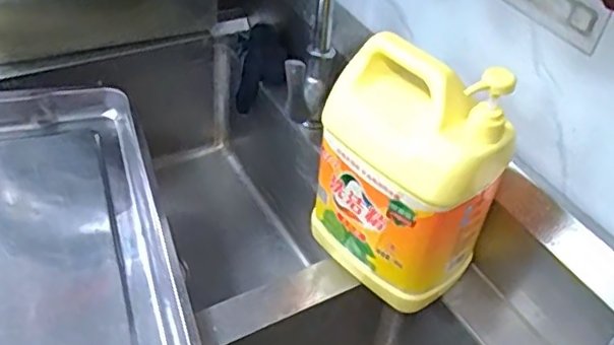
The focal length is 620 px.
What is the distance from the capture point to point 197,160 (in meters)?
1.28

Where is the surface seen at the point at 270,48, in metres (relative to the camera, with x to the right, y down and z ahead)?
(-0.064, -0.222, 1.106)

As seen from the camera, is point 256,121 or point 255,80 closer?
point 255,80

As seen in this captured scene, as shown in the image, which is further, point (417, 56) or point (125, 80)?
point (125, 80)

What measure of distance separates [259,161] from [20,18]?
48.6 cm

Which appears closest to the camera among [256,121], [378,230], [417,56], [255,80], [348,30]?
[417,56]

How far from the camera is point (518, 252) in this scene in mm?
780

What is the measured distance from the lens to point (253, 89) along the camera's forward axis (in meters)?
1.12

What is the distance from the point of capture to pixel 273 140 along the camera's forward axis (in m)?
1.17

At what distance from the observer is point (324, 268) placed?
78.1cm

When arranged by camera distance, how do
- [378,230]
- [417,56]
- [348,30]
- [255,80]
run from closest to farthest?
[417,56]
[378,230]
[348,30]
[255,80]

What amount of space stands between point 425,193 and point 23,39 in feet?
2.42

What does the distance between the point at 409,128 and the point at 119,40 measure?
2.082 feet

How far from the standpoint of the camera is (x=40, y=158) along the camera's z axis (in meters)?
0.89

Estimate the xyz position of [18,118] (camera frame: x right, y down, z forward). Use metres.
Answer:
(-0.422, -0.080, 0.907)

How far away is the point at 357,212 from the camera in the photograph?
695mm

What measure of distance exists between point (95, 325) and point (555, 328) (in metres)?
0.53

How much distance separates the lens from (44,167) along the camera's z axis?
2.897 ft

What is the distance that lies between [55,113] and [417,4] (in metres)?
0.55

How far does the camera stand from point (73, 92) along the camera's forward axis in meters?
0.94

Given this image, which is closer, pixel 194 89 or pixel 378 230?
pixel 378 230

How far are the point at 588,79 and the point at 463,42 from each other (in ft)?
0.58

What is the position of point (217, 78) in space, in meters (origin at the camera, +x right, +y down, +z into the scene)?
(-0.171, -0.178, 1.173)
